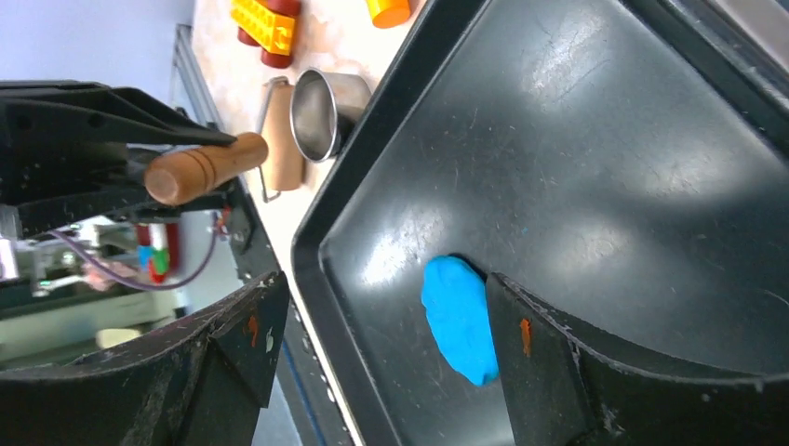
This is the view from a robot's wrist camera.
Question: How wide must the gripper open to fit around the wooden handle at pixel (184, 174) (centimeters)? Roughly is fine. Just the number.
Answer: 3

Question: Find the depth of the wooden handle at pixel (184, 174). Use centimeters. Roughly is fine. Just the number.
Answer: 23

